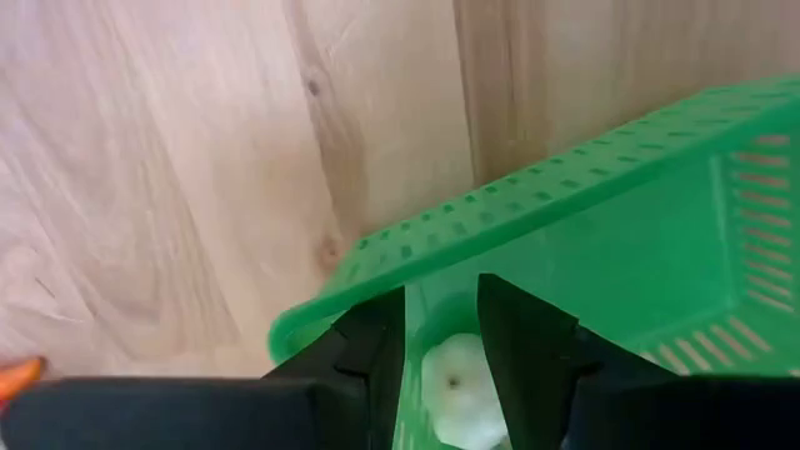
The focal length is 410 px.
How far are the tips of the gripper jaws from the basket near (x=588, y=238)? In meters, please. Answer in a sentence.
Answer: Distance is 0.068 metres.
